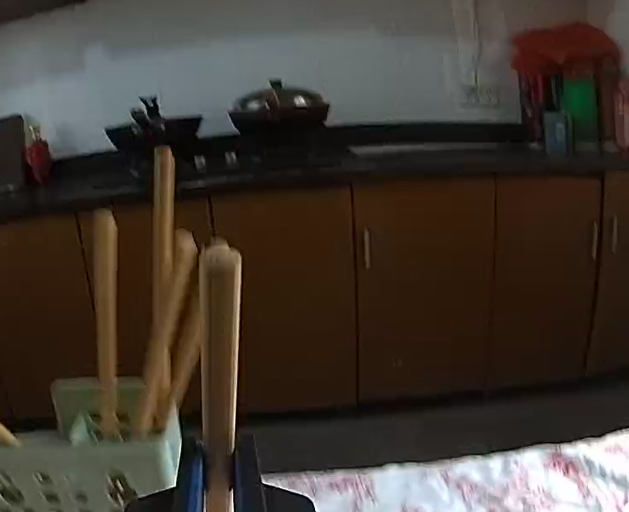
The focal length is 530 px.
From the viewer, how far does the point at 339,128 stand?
190.5cm

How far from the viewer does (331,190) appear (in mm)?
1394

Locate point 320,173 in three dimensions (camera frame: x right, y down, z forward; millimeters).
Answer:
(19, -218, 1381)

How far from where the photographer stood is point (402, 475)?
0.415 metres

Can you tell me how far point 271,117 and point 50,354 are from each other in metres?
0.983

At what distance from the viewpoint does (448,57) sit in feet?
6.156

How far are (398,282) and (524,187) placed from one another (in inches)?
18.31

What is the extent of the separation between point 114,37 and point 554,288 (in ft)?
5.725

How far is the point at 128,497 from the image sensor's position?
0.825 ft

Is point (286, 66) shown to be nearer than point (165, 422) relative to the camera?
No

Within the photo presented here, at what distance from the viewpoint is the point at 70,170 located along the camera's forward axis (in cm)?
183.3

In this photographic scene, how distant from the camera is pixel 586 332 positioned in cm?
155.8

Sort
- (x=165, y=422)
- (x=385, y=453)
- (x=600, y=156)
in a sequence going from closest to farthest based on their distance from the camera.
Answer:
(x=165, y=422) → (x=385, y=453) → (x=600, y=156)

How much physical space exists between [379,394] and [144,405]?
140.9 cm

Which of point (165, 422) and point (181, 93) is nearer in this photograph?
point (165, 422)

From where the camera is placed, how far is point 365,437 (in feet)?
4.906

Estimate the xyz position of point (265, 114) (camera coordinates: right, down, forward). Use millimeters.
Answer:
(-133, -419, 1514)
